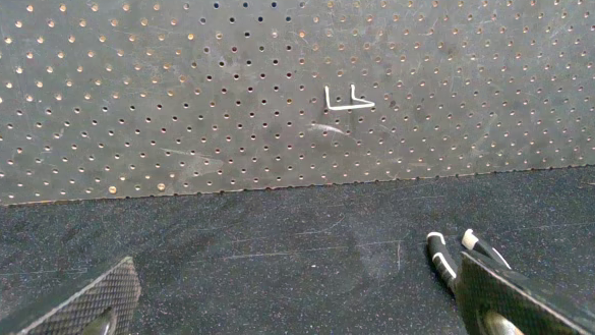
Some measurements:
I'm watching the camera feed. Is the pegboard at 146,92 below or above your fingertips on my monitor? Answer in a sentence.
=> The pegboard at 146,92 appears above the fingertips in the picture.
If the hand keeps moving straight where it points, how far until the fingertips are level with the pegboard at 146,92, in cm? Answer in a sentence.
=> In the pointing direction, the distance still to close between the jaws and the pegboard at 146,92 is 23.4 cm.
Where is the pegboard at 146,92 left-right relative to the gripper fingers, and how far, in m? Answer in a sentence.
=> Seen from the wrist camera, the pegboard at 146,92 is offset from the fingertips by 0.153 m to the left.
